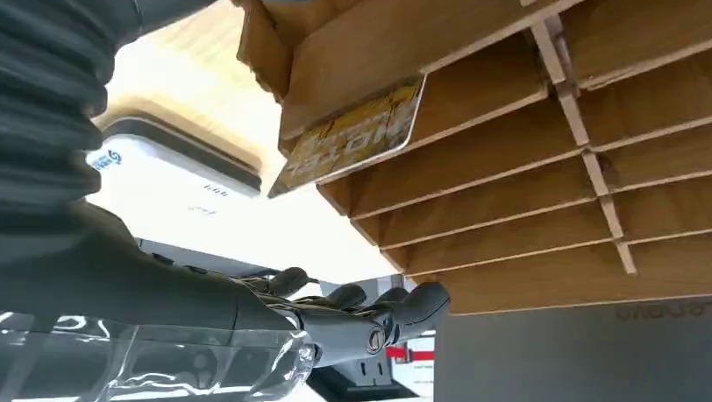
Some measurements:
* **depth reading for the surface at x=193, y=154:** 288 millimeters
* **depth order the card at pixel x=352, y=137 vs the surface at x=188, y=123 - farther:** the surface at x=188, y=123
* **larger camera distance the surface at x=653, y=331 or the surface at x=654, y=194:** the surface at x=653, y=331
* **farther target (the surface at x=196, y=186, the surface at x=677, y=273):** the surface at x=196, y=186
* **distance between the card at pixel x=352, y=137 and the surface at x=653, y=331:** 264 millimeters
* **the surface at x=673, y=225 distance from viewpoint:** 140 millimeters
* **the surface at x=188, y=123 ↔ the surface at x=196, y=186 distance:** 53 millimeters
